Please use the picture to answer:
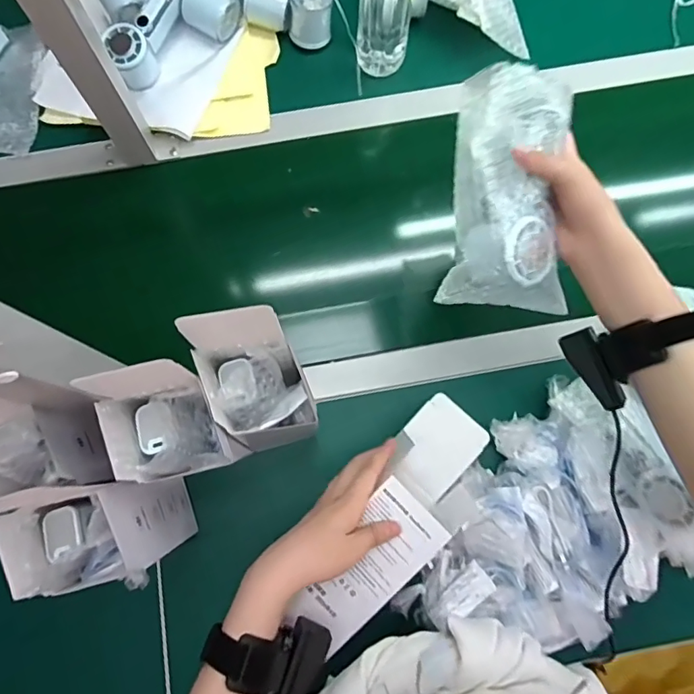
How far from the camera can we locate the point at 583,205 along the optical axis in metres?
0.40

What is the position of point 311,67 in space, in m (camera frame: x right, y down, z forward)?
(-0.051, -0.396, 0.685)

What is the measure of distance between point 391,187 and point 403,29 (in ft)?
1.75

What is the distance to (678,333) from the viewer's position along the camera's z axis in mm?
371

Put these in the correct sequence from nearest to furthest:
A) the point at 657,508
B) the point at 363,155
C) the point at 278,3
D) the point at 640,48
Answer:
the point at 657,508, the point at 278,3, the point at 640,48, the point at 363,155

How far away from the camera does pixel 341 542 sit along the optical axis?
402mm

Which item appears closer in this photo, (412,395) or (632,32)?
(412,395)

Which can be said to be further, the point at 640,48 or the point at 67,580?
the point at 640,48

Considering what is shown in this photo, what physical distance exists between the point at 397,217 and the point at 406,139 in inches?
7.10

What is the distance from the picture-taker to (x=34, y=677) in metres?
0.48

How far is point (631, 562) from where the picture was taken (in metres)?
0.48

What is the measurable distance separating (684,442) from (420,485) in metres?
0.22

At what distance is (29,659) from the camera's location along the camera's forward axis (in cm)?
48.3

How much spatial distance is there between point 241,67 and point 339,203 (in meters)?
0.57

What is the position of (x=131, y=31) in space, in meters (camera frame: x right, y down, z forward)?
(-0.267, -0.389, 0.583)

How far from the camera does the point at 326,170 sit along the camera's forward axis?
1.17 meters

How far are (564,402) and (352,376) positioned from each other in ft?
0.72

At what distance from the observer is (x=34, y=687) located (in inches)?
18.93

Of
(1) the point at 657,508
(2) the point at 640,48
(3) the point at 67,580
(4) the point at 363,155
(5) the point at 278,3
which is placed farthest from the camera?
(4) the point at 363,155

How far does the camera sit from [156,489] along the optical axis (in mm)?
456

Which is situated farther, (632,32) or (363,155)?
(363,155)

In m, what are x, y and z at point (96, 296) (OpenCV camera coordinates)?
(-0.350, -0.070, 0.670)

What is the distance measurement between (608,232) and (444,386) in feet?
0.79
